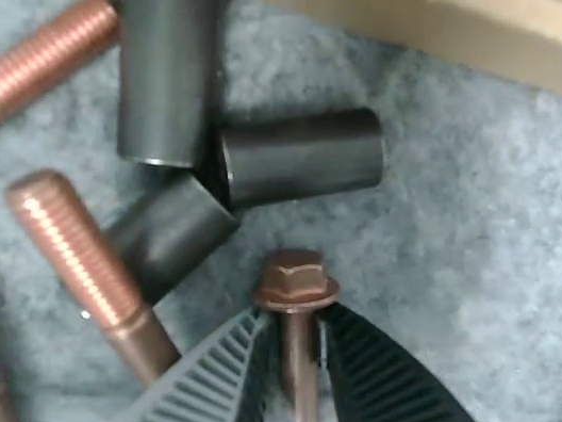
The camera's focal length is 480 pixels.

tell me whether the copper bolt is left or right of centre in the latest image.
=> left
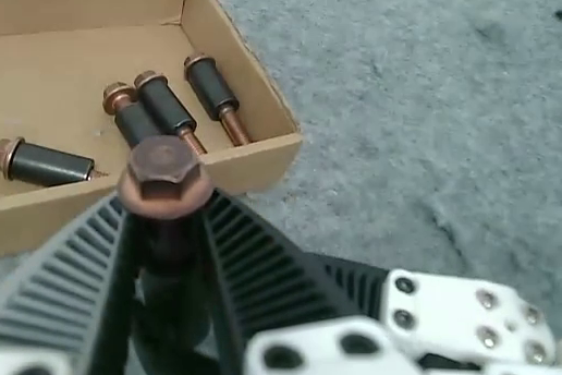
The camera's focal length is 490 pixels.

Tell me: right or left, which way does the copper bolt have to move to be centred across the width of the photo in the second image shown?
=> right
